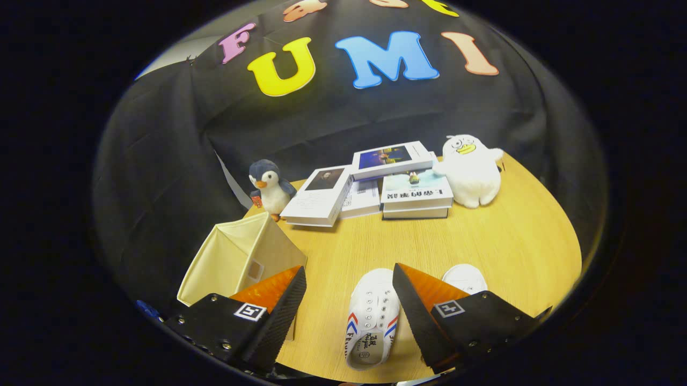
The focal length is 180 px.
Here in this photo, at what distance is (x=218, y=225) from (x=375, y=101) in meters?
0.720

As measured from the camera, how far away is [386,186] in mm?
438

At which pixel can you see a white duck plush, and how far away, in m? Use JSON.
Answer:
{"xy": [472, 169], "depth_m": 0.324}

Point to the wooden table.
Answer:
(510,235)

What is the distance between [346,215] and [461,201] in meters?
0.309

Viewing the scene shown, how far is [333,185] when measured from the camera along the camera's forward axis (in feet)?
1.751

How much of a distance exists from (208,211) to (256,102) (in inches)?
28.97

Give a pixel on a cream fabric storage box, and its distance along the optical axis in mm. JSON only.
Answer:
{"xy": [235, 257], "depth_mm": 377}

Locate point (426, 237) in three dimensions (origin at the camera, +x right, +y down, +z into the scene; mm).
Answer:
(171, 96, 354)

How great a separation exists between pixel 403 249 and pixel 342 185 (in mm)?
277

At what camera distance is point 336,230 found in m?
0.460

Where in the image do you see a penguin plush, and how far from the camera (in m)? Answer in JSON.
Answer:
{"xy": [270, 188], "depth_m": 0.530}

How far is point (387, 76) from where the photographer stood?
50.6 centimetres

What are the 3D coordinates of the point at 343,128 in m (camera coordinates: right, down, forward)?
(-0.024, -0.354, 0.710)

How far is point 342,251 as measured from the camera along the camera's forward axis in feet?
1.302

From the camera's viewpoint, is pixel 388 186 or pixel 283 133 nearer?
pixel 388 186

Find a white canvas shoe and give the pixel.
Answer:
(372, 316)

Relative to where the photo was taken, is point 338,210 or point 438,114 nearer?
point 338,210

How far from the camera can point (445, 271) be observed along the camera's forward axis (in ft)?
0.903

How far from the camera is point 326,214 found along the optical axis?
1.374 feet

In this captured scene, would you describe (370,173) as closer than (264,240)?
No

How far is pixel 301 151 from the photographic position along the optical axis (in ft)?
2.654
